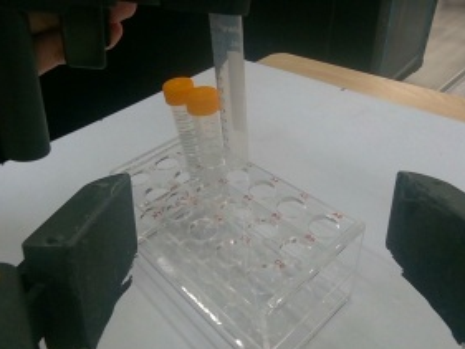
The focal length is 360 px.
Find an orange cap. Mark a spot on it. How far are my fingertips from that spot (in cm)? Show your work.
Where the fingertips would meet: pixel (264, 219), depth ≈ 11.2 cm
Orange cap: pixel (204, 98), depth ≈ 21.9 cm
Forward = object depth - fingertip depth = 21.9 - 11.2 = 10.7 cm
Right of the fingertips ≈ -2.8 cm
Down from the fingertips ≈ -6.7 cm
Total distance = √(forward² + right² + down²) = √(10.7² + (-2.8)² + (-6.7)²) = 12.9 cm
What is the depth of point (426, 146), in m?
0.36
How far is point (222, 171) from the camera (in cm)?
24.6
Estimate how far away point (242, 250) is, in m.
0.19
